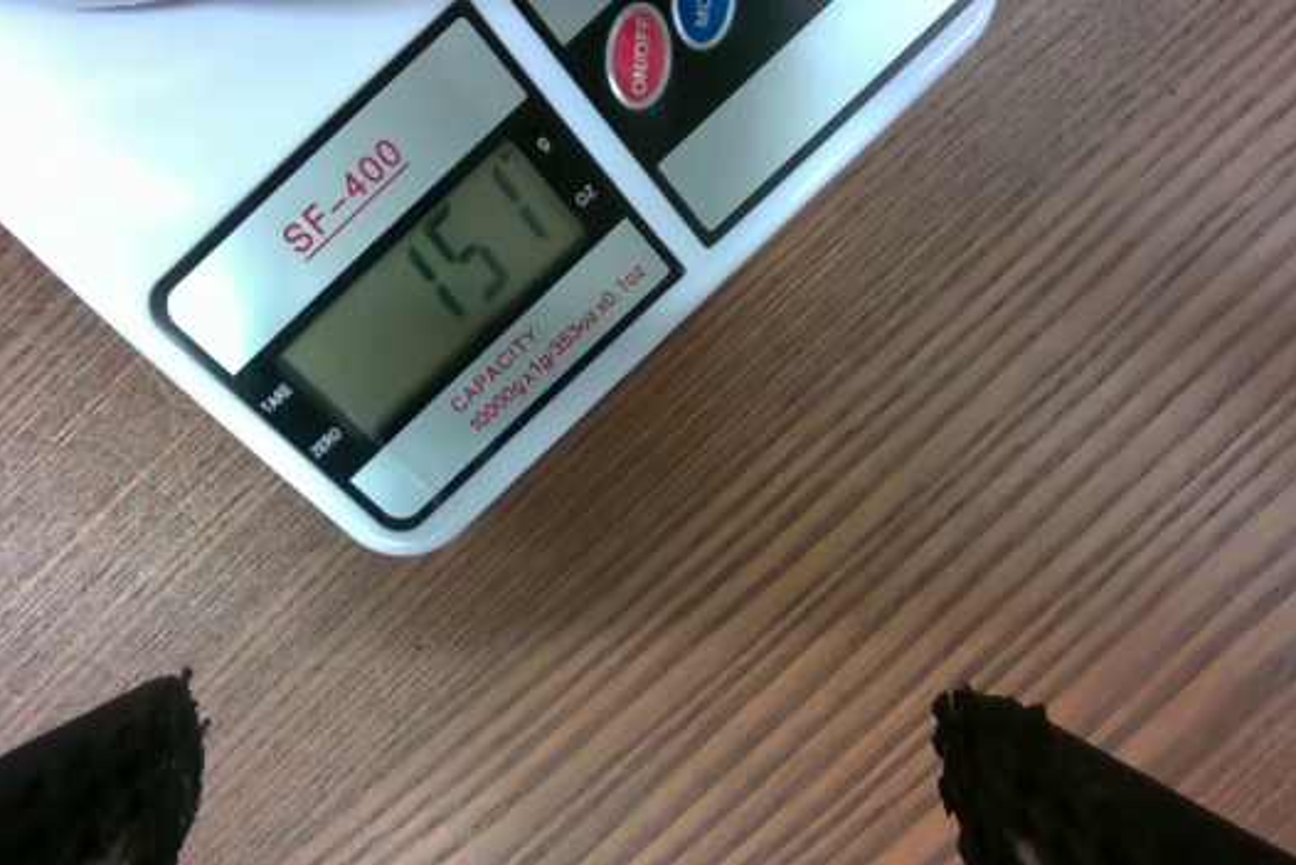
<question>Sorting detections by x descending, would the scale at (395, 205) come before or after an object sitting exactly at the image centre? Return JSON.</question>
<answer>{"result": "after"}</answer>
<question>If the two vertical halves of the frame changed places, would the part of the scale at (395, 205) be found to the left of the centre line? Return JSON.</question>
<answer>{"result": "no"}</answer>
